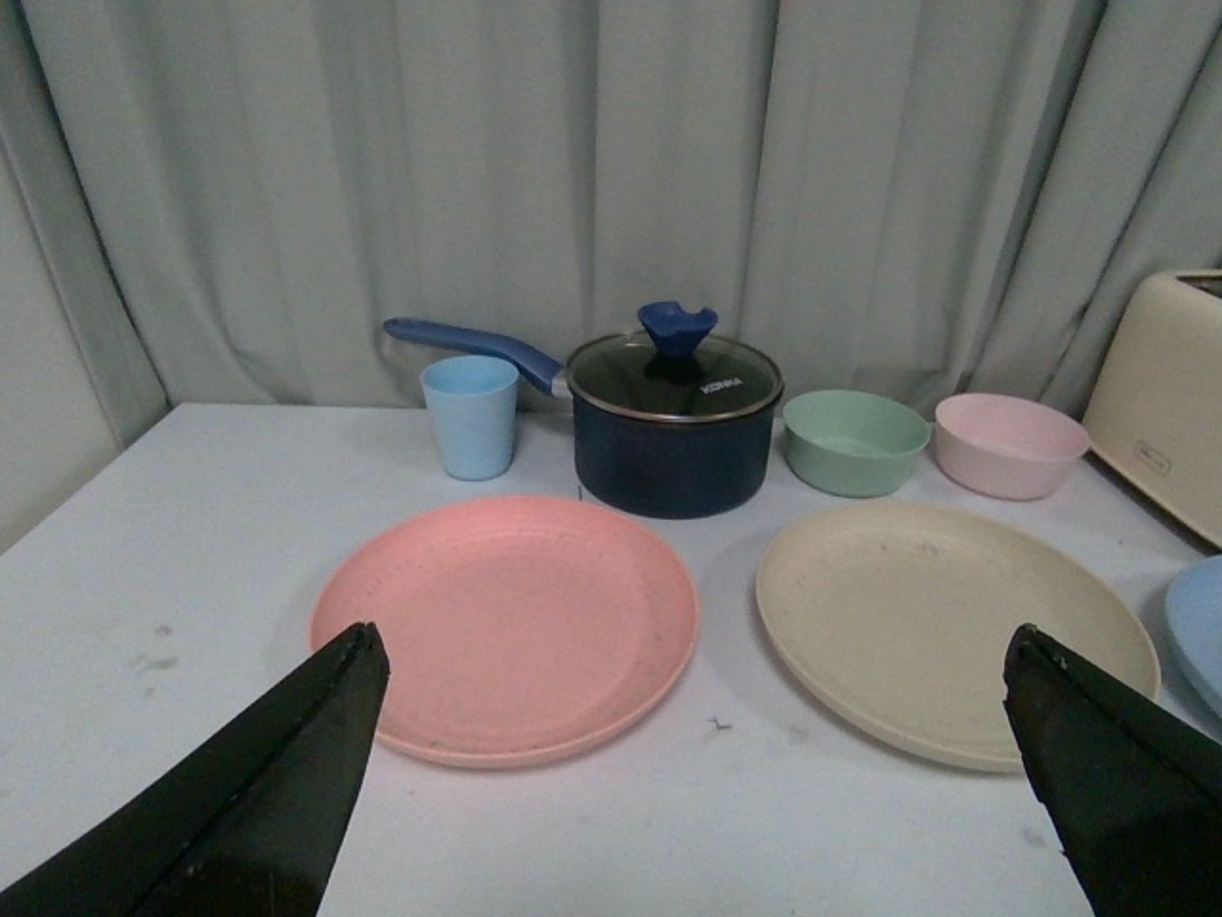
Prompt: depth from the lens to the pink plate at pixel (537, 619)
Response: about 48.1 centimetres

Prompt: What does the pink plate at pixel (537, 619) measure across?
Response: about 22.4 centimetres

